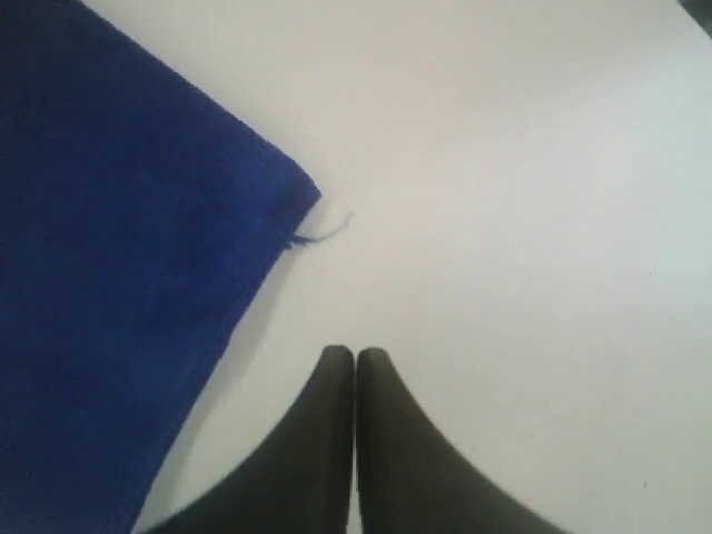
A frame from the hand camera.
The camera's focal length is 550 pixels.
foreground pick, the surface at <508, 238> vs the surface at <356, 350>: the surface at <356, 350>
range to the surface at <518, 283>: 30.2 cm
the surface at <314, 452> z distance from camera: 7.6 cm
